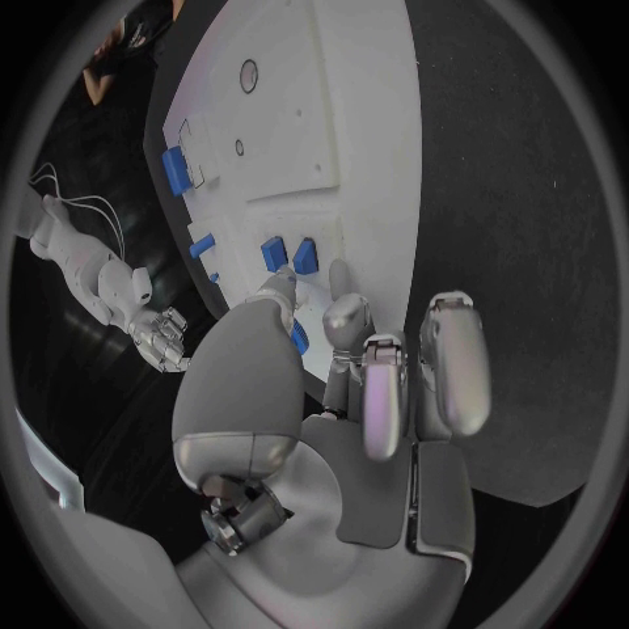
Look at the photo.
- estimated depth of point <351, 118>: 7.3 cm
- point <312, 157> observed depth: 9.5 cm
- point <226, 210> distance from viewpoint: 19.7 cm
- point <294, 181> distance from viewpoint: 11.2 cm
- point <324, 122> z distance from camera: 7.7 cm
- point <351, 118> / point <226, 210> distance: 18.4 cm
